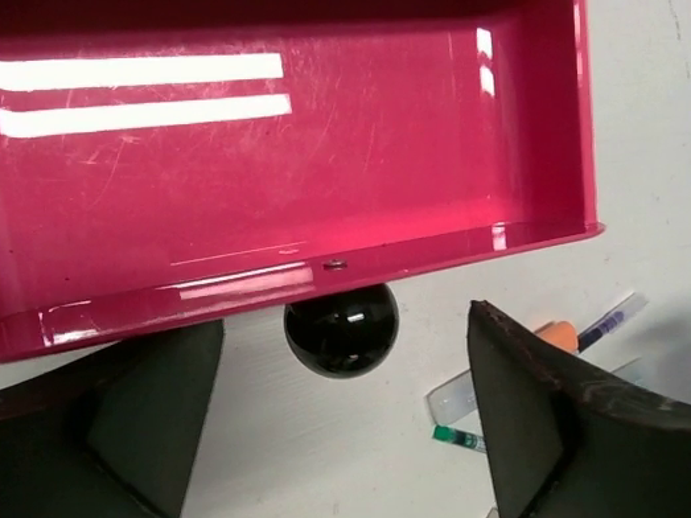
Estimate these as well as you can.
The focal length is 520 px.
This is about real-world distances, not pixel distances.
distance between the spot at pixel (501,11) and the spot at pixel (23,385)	0.169 m.
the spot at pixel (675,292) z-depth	0.427 m.
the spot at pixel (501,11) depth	0.169 m.
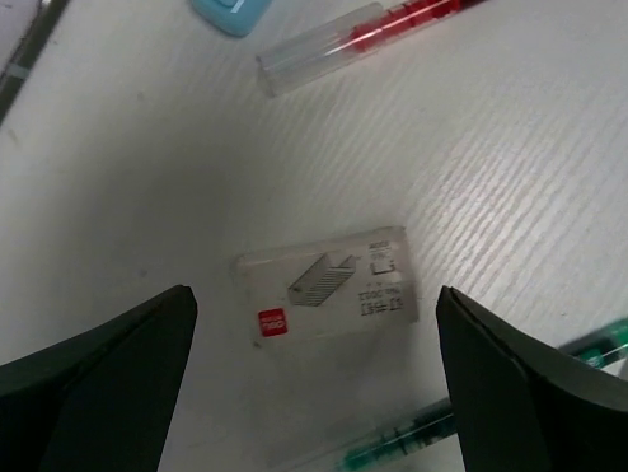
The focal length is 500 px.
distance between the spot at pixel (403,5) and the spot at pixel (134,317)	0.125 m.
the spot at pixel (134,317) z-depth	0.118 m.
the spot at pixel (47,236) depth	0.177 m.
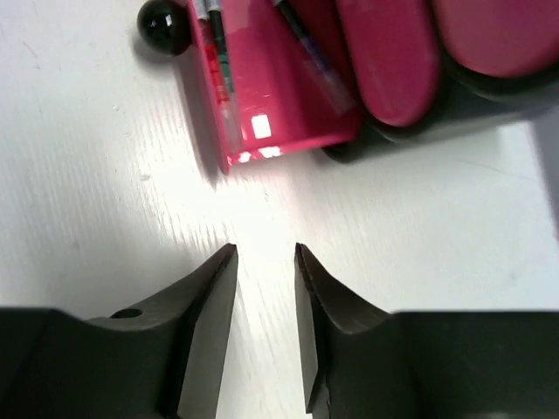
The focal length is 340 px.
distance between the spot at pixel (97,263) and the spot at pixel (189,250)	0.052 m.
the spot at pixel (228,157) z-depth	0.185 m.
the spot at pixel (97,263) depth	0.196 m.
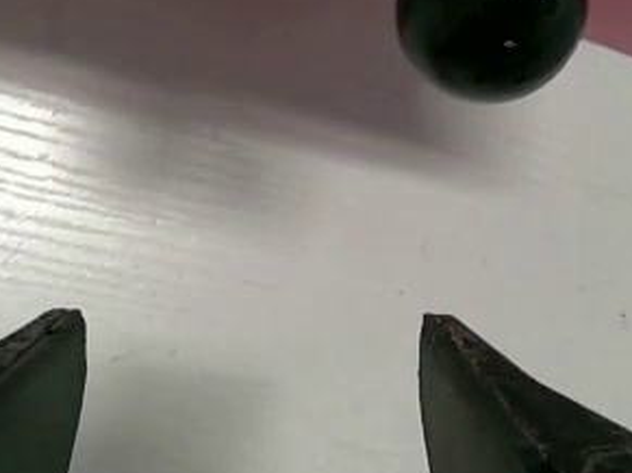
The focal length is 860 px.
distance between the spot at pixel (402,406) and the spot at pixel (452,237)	0.052 m.
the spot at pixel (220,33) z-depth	0.216 m.
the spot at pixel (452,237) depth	0.255 m.
